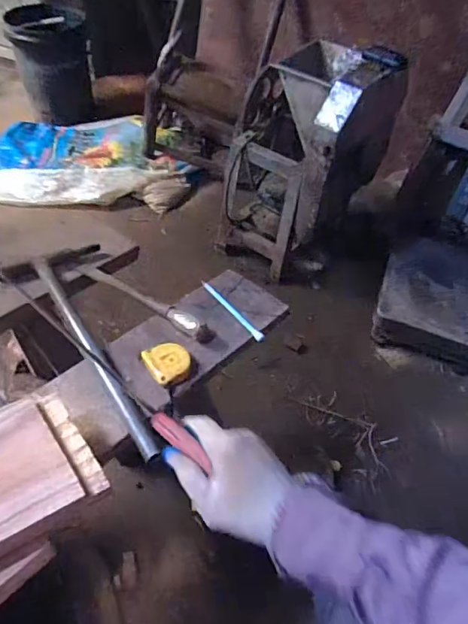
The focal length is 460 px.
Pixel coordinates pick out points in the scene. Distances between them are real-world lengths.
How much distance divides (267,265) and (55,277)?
828 millimetres

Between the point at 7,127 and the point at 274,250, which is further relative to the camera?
the point at 7,127

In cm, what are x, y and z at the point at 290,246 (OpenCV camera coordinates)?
(16.5, -19.2, 135.1)

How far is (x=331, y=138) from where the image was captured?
3.578 ft

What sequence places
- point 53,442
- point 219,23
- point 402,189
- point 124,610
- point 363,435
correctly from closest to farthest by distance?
point 53,442, point 124,610, point 363,435, point 402,189, point 219,23

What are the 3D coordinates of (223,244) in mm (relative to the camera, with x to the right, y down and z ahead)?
(-36, -222, 1527)

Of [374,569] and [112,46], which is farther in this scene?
[112,46]

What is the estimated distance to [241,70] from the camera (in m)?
1.746

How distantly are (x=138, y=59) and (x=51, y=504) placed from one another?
6.719 ft

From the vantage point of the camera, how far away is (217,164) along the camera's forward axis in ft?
5.999

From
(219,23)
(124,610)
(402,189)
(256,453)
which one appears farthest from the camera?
(219,23)

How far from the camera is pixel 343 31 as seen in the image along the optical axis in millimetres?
1609

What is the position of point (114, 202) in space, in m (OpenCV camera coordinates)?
(-0.421, -0.387, 1.639)

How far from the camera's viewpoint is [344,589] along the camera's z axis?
1.196 ft

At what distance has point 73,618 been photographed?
2.655ft

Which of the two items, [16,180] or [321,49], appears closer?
[321,49]

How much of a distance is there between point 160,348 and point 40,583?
21.22 inches

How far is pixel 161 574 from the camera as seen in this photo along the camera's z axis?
2.782 feet

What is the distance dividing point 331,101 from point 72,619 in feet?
3.878

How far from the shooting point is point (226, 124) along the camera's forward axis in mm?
1839

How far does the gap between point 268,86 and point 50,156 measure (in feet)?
3.192

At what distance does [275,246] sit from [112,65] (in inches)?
49.77

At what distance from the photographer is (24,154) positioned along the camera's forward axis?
1.785 meters
